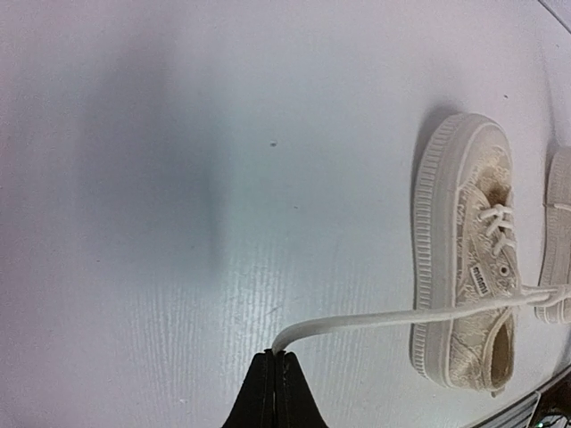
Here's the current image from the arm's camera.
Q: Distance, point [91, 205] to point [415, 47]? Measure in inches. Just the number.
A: 12
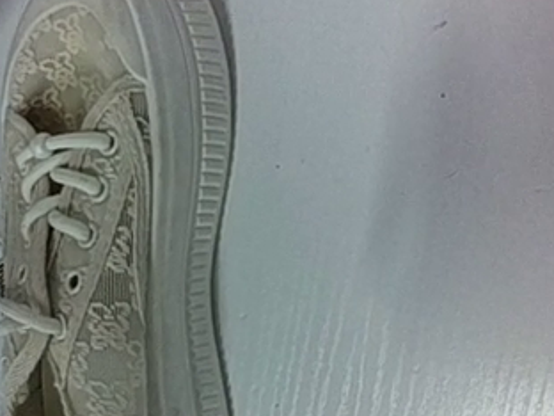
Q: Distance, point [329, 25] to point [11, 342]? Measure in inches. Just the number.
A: 6
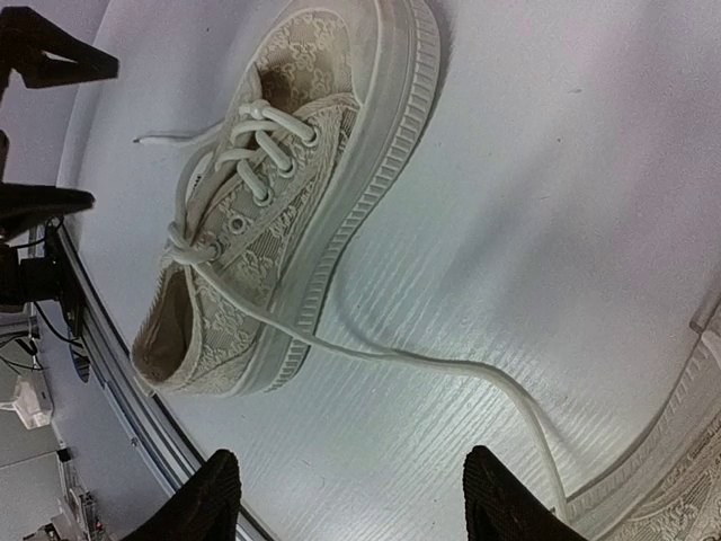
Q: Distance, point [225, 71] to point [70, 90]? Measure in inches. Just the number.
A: 17
